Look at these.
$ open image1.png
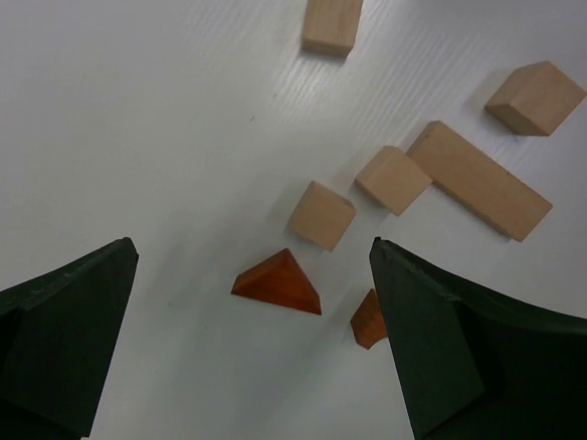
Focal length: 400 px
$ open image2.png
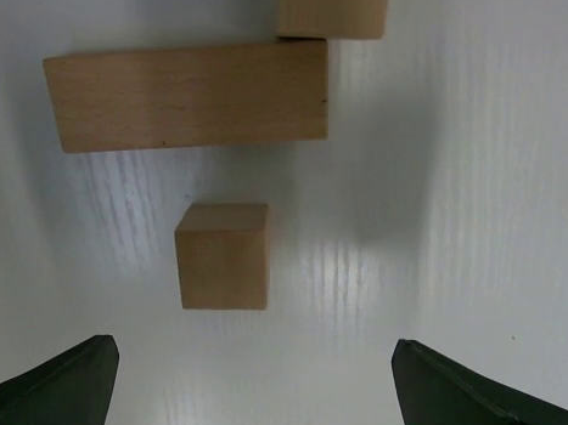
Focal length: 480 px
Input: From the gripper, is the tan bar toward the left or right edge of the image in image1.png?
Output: right
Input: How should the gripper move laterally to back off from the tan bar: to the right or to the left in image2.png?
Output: right
